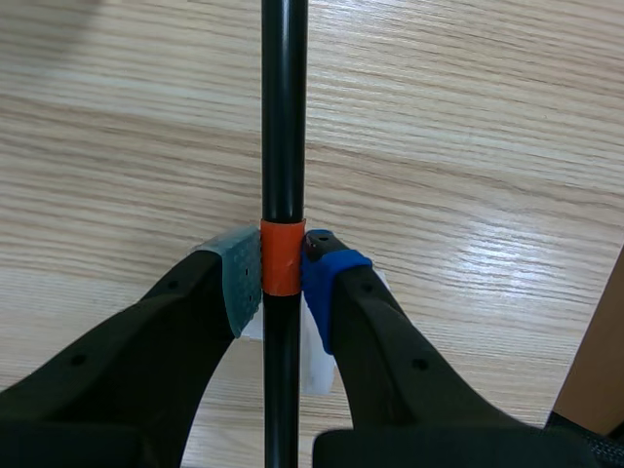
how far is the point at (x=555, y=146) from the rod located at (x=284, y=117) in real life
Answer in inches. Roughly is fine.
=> 6
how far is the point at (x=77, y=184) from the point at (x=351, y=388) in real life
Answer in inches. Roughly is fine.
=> 6
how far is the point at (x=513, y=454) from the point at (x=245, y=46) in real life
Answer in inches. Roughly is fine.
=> 6
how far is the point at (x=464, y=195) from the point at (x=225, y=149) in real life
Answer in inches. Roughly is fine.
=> 5
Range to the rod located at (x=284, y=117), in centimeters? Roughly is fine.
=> 10
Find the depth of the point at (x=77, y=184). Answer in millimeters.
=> 174
